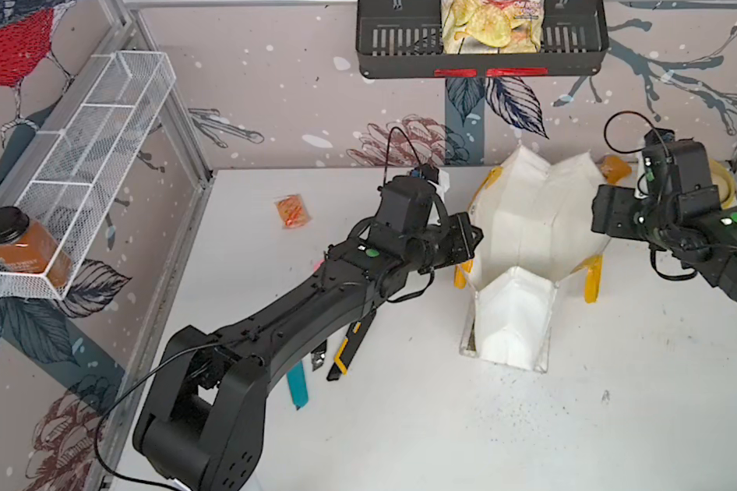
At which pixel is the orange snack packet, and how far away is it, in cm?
(293, 212), 113.4 cm
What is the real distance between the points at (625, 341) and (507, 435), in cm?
26.4
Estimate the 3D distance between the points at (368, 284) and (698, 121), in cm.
91.8
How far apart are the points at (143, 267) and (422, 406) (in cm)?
63.4
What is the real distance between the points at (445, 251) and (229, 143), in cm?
68.9
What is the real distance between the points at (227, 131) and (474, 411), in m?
0.77
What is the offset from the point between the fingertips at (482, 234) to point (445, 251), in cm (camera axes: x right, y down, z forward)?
-5.8, 1.8, -10.6
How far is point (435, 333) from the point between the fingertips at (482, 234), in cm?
21.9
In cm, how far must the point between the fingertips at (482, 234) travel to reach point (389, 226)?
22.6
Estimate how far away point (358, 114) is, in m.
1.18
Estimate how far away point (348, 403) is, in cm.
90.7
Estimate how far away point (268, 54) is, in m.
1.07
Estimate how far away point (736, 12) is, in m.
1.03
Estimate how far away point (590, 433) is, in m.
0.87
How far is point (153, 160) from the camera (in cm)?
109.5
